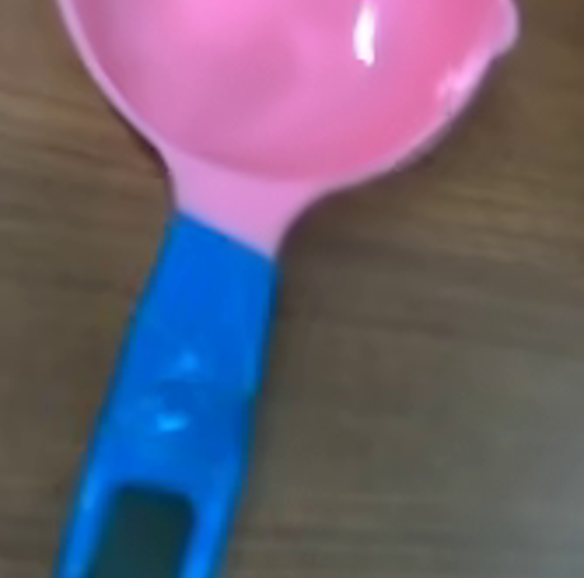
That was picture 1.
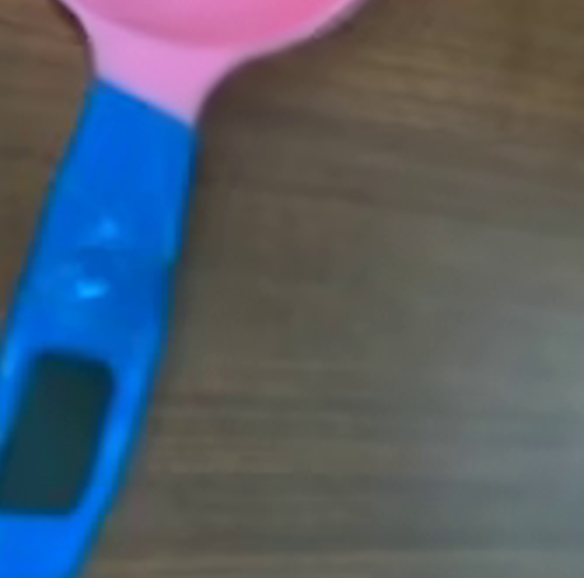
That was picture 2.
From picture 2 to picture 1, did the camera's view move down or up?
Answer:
Up
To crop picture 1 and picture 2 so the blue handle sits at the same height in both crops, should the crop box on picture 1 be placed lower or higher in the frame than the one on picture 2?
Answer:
Lower
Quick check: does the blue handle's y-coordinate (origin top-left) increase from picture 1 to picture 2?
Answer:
No
